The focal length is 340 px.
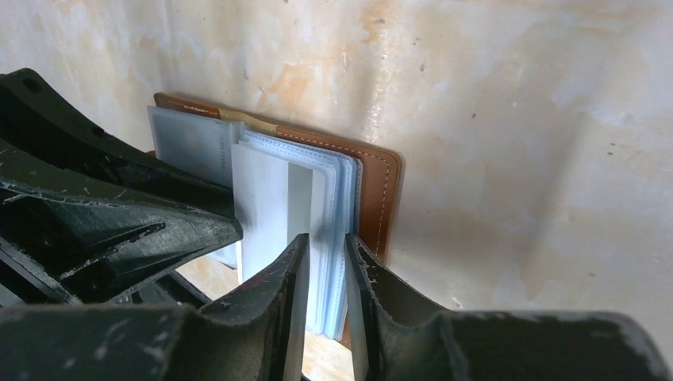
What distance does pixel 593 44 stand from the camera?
3.32 inches

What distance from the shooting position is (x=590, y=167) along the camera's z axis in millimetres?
93

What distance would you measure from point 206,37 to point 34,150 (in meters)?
0.10

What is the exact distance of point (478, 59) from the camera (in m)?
0.10

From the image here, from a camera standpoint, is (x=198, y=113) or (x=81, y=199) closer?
(x=81, y=199)

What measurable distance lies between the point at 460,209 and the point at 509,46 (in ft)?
0.17

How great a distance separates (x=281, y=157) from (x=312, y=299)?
7.1cm

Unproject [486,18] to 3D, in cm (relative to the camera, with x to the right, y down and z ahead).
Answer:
(4.2, -4.9, 9.6)

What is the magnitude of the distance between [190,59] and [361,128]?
0.11m

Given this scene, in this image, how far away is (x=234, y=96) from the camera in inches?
6.70

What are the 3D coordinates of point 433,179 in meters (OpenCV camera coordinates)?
(0.034, -0.005, 0.122)

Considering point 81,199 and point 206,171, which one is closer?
point 81,199

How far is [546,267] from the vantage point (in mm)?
109

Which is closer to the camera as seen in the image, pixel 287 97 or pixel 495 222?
pixel 495 222

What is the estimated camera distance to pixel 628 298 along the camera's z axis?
0.10 meters

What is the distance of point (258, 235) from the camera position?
17.5cm

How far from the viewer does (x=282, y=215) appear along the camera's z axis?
0.16 meters

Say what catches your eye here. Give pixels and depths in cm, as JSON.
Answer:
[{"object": "credit cards", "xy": [260, 208], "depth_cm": 16.8}]
